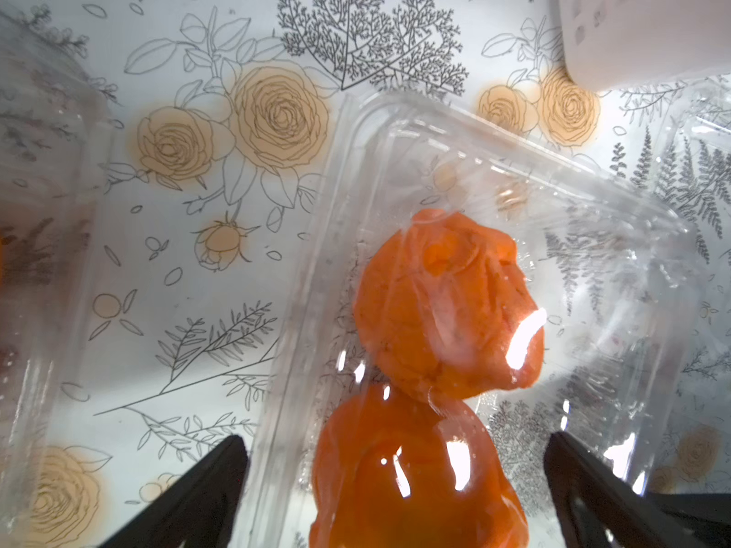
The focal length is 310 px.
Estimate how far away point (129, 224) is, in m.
0.12
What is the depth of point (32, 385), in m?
0.12
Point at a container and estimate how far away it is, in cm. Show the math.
Pixel: (29, 135)
Edge pixels: (29, 32), (29, 503)
Span in the image = 503 - 32 = 471 px
True span ≈ 16.3 cm
Depth = focal length × true span / span in the image = 310 × 16.3 / 471 = 10.7 cm
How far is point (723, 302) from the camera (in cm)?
20.5
